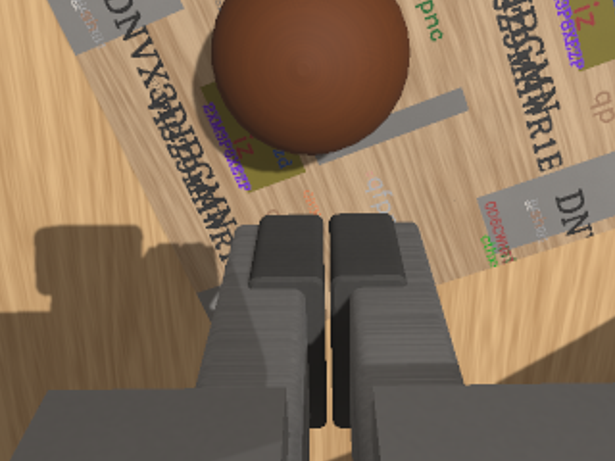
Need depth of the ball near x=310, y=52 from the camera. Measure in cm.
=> About 19.2 centimeters from the camera.
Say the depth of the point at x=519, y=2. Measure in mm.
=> 248 millimeters, roughly.
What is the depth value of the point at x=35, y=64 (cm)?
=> Roughly 27.3 centimeters.
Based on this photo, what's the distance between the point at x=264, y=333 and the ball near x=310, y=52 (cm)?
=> About 13.8 centimeters.
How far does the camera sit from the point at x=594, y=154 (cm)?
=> Somewhere near 26.9 centimeters.
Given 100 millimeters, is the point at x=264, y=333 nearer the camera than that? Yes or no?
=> Yes
